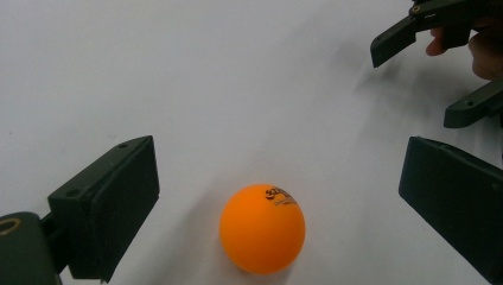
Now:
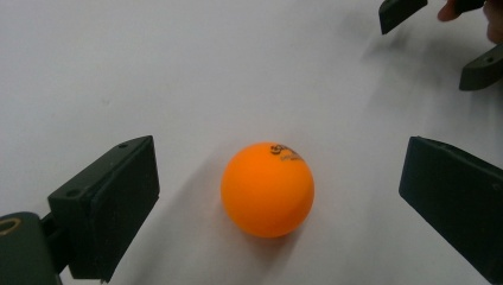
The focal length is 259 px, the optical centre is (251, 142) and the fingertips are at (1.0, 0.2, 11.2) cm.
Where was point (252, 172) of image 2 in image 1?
[248, 216]
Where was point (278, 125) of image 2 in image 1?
[274, 159]
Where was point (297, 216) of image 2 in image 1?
[289, 255]
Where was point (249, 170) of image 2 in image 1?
[246, 213]
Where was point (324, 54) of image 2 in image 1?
[319, 85]
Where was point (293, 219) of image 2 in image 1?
[285, 257]
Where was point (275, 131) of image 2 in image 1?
[271, 166]
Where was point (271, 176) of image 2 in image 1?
[265, 220]
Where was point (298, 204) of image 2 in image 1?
[290, 244]
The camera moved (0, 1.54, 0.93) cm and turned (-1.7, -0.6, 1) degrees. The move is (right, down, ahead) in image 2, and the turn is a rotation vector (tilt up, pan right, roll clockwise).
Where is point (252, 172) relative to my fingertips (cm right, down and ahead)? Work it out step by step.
Match in image 1: (248, 216)
Lens distortion: small
Without the rotation = (248, 216) rotated by (1.7, 0.6, -1) degrees = (252, 208)
Parallax in y = 208 - 172 = 36 px
Pixels from centre = 208 - 142 = 66 px
Depth = (focal length · move down - pixels from centre · move ahead) / parallax = (259 · 1.54 - 66 · 0.93) / 36 = (398.86 - 61.38) / 36 = 337.48 / 36 = 9.4 cm
Right of the camera = (x - centre x) · depth / focal length = (252 - 251) · 9.4 / 259 = 0.0 cm
Down from the camera = (y - centre y) · depth / focal length = (172 - 142) · 9.4 / 259 = 1.1 cm
From the fingertips = (right, down, depth) - fingertips = (0.0, 1.1, 9.4) - (1.0, 0.2, 11.2) = (-1.0, 0.9, -1.8) cm
Would the fingertips close on that exact spot? yes
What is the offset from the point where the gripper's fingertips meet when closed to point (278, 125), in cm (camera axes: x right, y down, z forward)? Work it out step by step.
Match in image 1: (274, 159)
Lens distortion: small
Without the rotation = (274, 159) rotated by (1.7, 0.6, -1) degrees = (277, 151)
Parallax in y = 151 - 125 = 26 px
Pixels from centre = 151 - 142 = 9 px
Depth = (focal length · move down - pixels from centre · move ahead) / parallax = (259 · 1.54 - 9 · 0.93) / 26 = (398.86 - 8.37) / 26 = 390.49 / 26 = 15.0 cm
Right of the camera = (x - centre x) · depth / focal length = (278 - 251) · 15.0 / 259 = 1.6 cm
Down from the camera = (y - centre y) · depth / focal length = (125 - 142) · 15.0 / 259 = -1.0 cm
From the fingertips = (right, down, depth) - fingertips = (1.6, -1.0, 15.0) - (1.0, 0.2, 11.2) = (0.6, -1.2, 3.8) cm
Would the fingertips close on that exact spot? no
